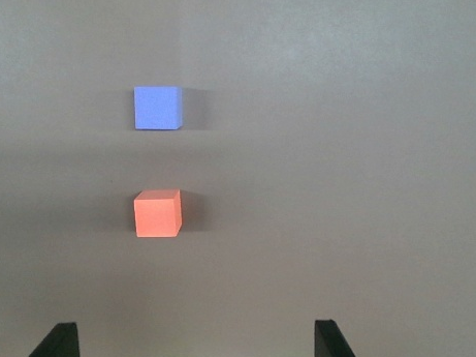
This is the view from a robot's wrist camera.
Q: my fingertips and the blue block at x=157, y=105, less than 8 inches apart?
1. No 2. Yes
A: 1. No
Q: The orange block at x=157, y=208 within 40 inches of the fingers' ends?
1. No 2. Yes
A: 2. Yes
